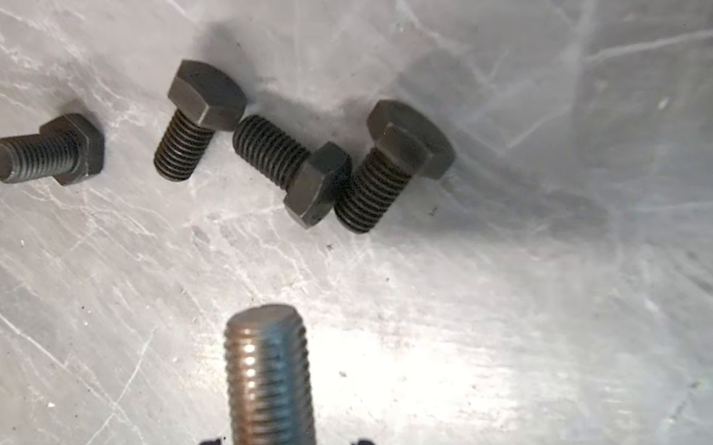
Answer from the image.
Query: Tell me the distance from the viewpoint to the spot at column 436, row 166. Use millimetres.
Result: Approximately 122 mm.
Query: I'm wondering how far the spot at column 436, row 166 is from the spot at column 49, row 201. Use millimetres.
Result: Somewhere around 146 mm.
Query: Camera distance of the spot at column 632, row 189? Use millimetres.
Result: 132 mm, roughly.
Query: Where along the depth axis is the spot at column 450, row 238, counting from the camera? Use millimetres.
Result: Maybe 143 mm.
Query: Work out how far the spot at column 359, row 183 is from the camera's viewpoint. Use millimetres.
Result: Close to 128 mm.
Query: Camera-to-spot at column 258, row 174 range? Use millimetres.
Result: Roughly 148 mm from the viewpoint.
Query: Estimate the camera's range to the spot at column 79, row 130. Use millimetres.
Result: About 146 mm from the camera.
